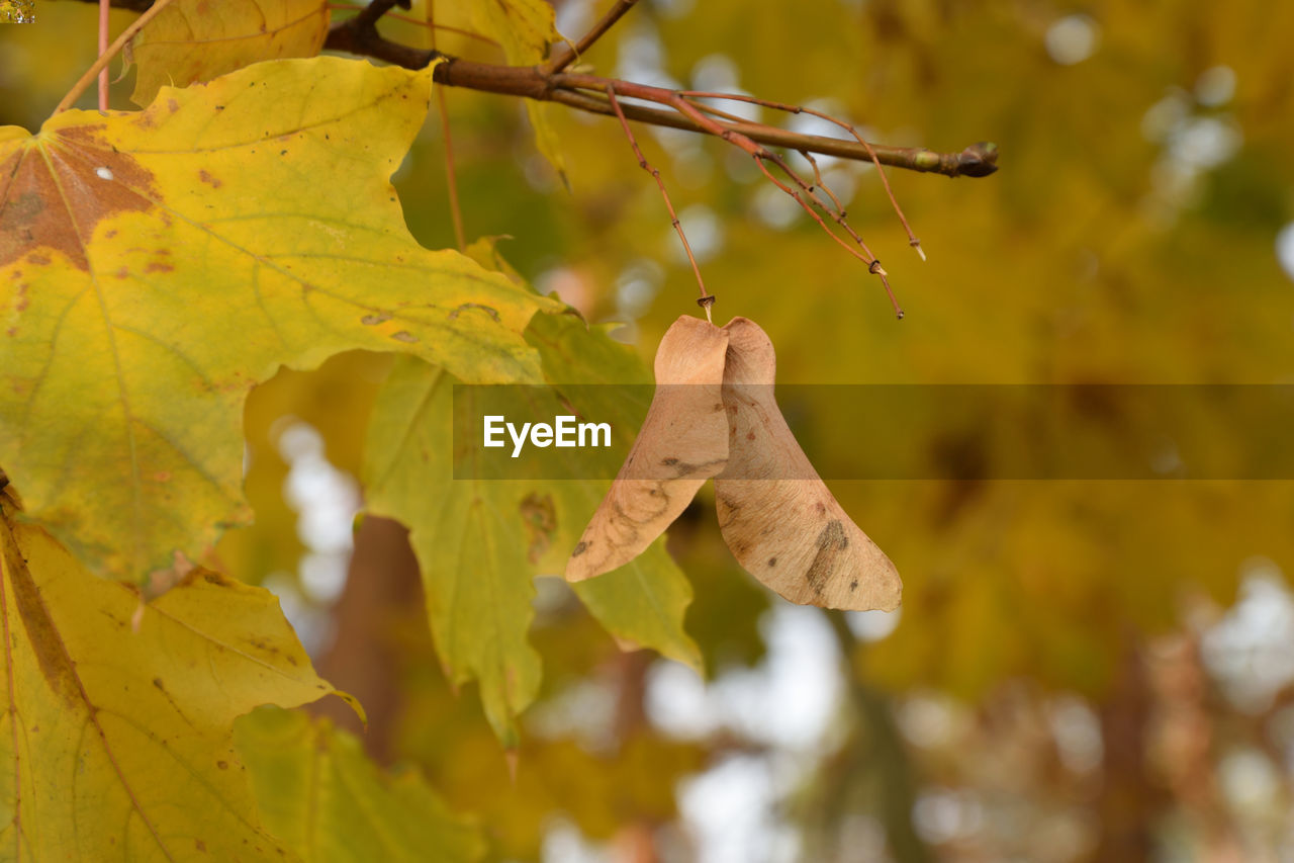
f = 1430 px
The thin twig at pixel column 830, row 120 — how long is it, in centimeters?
Approximately 4.1 centimeters.

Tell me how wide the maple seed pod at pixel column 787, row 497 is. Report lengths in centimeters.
Approximately 1.4 centimeters.

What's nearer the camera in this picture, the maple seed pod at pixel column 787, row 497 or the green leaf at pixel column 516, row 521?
The maple seed pod.

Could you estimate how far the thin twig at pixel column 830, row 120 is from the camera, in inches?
Approximately 8.3 inches.

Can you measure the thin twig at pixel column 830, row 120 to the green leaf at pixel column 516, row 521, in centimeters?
Approximately 9.6 centimeters.

